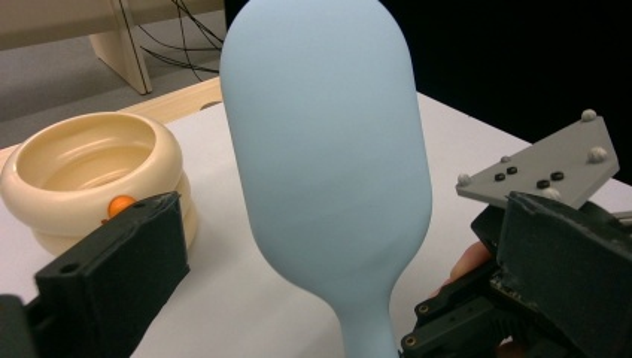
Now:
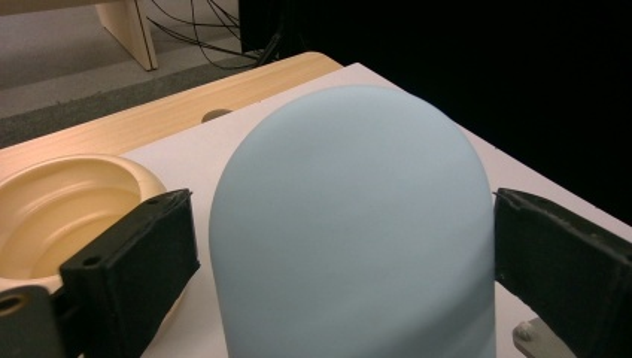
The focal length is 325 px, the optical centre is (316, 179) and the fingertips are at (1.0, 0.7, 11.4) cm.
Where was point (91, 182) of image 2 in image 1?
[115, 140]
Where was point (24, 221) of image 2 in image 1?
[57, 171]
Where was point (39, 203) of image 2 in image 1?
[71, 156]
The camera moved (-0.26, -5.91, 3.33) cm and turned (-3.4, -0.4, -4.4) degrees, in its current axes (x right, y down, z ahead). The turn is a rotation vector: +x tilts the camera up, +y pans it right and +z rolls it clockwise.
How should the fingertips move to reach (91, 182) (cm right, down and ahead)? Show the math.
In image 1: (115, 140)
Lens distortion: small
Without the rotation = (115, 140) rotated by (3.4, 0.4, 4.4) degrees = (120, 105)
Disparity in y = 105 - 182 = -77 px
Pixels from centre = 105 - 179 = -74 px
Depth = (focal length * move down - pixels from centre * move ahead) / disparity = (325 * (-5.91) - (-74) * 3.33) / (-77) = (-1920.75 - (-246.42)) / (-77) = -1674.33 / (-77) = 21.7 cm
Right of the camera: about -15.2 cm
Down from the camera: about 0.2 cm
Offset = (right, down, depth) - fingertips = (-15.2, 0.2, 21.7) - (1.0, 0.7, 11.4) = (-16.2, -0.5, 10.3) cm
Is that point where the fingertips would close? no
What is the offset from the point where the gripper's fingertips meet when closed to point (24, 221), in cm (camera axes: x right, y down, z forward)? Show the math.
In image 1: (57, 171)
Lens distortion: small
Without the rotation = (57, 171) rotated by (3.4, 0.4, 4.4) degrees = (62, 132)
Disparity in y = 132 - 221 = -89 px
Pixels from centre = 132 - 179 = -47 px
Depth = (focal length * move down - pixels from centre * move ahead) / disparity = (325 * (-5.91) - (-47) * 3.33) / (-89) = (-1920.75 - (-156.51)) / (-89) = -1764.24 / (-89) = 19.8 cm
Right of the camera: about -18.0 cm
Down from the camera: about 2.6 cm
Offset = (right, down, depth) - fingertips = (-18.0, 2.6, 19.8) - (1.0, 0.7, 11.4) = (-19.0, 1.9, 8.4) cm
Is that point where the fingertips would close? no
